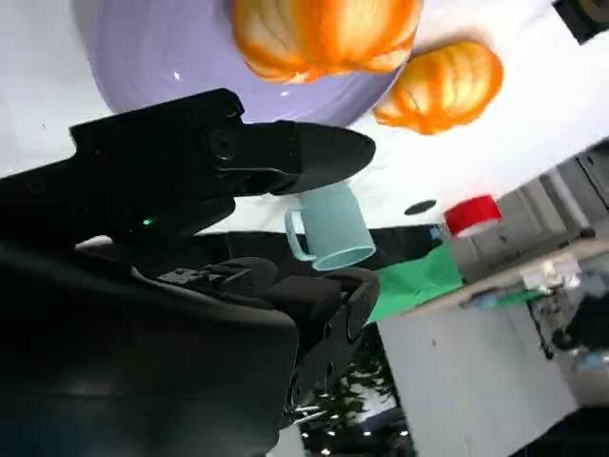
Query: Find a plate. Give the pixel, then the depth in inches.
Result: (162,66), 9 in
Query: Checking: how far is the point at (77,83) from my camera right now? I need it in inches. Leave out the unit.
Result: 9
Query: Where in the image do you see the mug, and how far from the camera (in inches)?
Result: (328,228), 17 in
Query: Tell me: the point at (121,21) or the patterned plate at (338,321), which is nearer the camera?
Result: Can't see any patterned plate
Query: So how far is the point at (70,79) from the point at (517,250)? I need it in inches. Leave out the unit.
Result: 76
